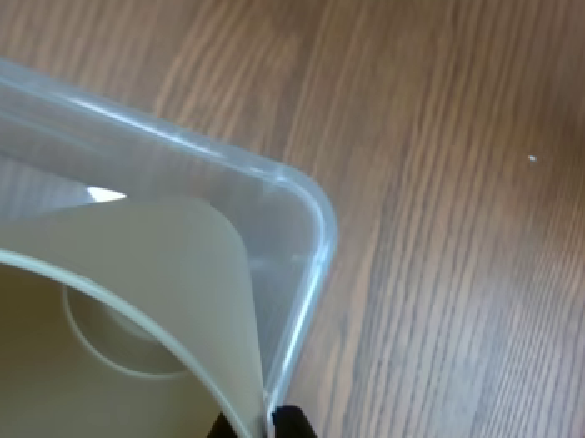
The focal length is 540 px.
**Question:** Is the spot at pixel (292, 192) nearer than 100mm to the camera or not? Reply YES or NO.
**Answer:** NO

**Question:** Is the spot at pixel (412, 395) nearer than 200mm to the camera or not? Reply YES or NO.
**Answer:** NO

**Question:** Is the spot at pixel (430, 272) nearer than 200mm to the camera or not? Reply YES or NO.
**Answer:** NO

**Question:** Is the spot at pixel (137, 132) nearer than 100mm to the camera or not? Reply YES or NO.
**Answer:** NO

